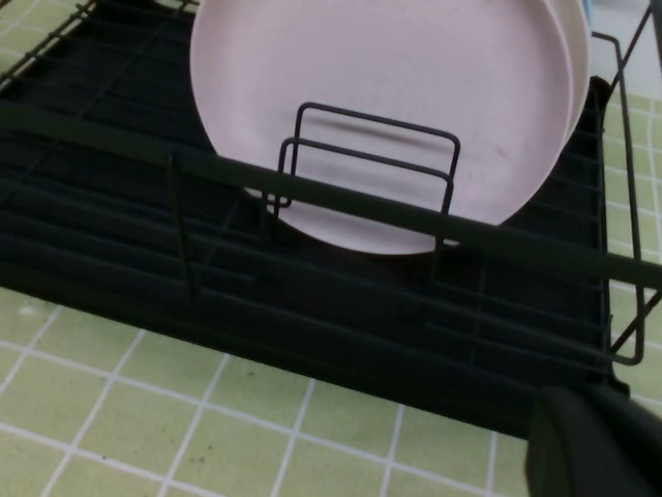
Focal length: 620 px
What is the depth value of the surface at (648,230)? Around 0.454 meters.
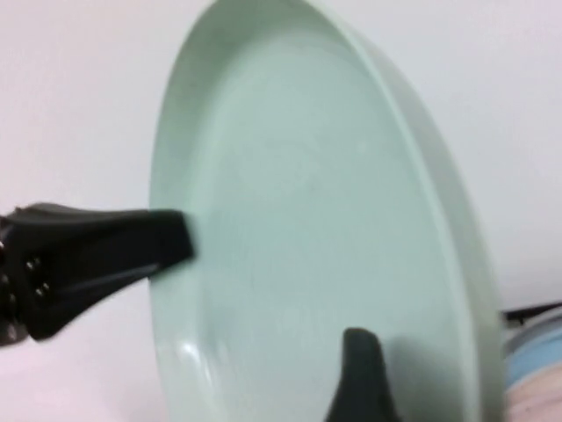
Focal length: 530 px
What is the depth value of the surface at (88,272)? Around 0.216 meters.
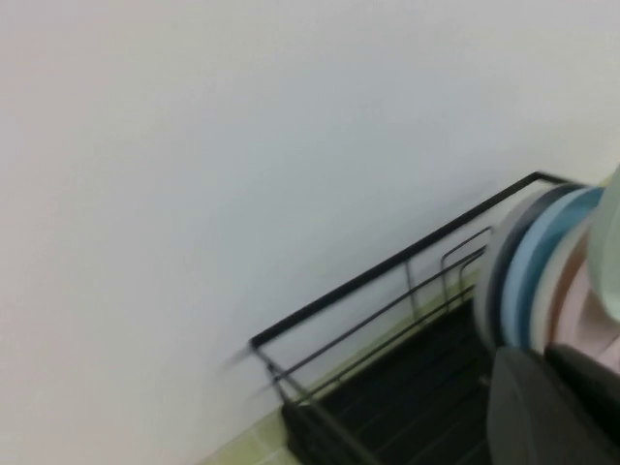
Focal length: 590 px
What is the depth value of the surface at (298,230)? Around 0.548 meters.
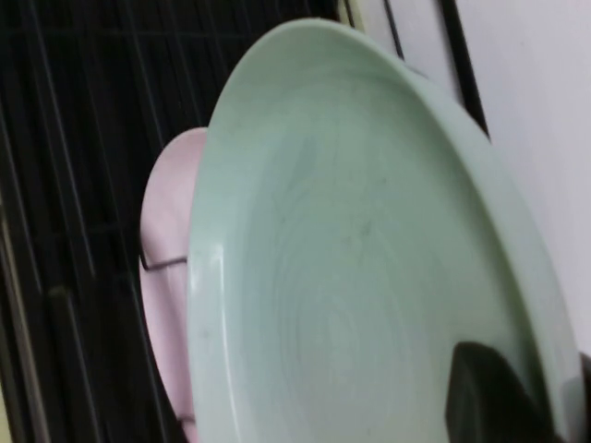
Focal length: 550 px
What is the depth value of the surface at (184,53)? Around 0.397 meters.
